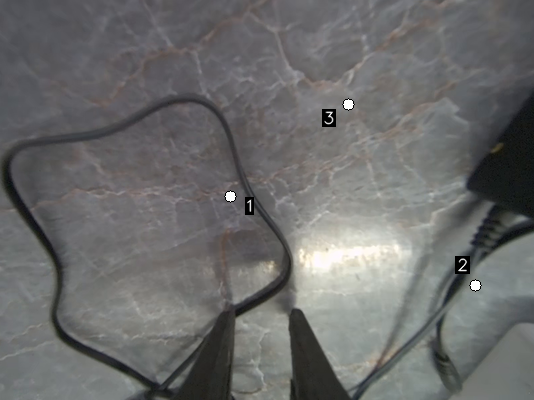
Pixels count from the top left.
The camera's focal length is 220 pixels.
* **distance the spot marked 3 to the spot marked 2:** 9.4 cm
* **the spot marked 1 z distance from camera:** 7.9 cm
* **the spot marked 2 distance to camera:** 10.1 cm
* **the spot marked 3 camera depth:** 7.0 cm
